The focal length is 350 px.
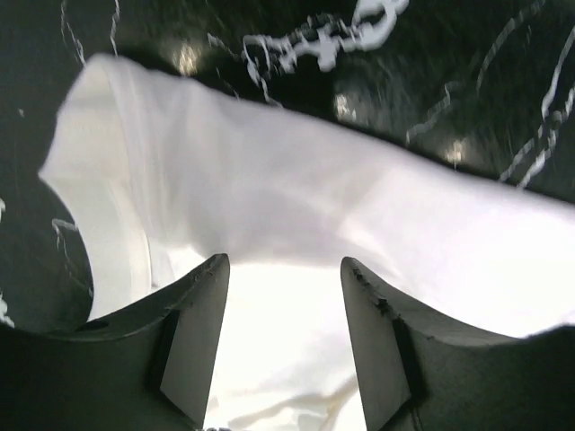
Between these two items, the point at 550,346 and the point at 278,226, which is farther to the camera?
the point at 278,226

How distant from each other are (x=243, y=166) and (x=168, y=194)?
3.6 centimetres

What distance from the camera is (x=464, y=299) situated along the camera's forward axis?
199 mm

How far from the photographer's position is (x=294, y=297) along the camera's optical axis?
19.4 centimetres

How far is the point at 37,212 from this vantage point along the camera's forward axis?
160 millimetres

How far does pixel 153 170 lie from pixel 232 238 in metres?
0.05

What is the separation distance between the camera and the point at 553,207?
0.17 m

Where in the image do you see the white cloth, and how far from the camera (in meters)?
(296, 189), 0.158 meters

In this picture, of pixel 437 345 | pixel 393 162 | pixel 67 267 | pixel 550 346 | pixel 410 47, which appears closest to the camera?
pixel 550 346

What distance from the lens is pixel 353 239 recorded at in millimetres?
174

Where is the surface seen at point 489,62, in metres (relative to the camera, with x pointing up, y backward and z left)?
(0.062, -0.137, -0.079)

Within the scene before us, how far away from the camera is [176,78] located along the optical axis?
13.4 cm

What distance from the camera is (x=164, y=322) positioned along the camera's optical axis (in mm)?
78

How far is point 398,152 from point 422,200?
0.03m

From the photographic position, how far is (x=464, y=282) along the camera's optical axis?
0.635ft

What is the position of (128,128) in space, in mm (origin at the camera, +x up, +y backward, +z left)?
(37, -142, 66)

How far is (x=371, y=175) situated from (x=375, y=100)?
0.03 meters

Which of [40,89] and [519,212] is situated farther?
[519,212]
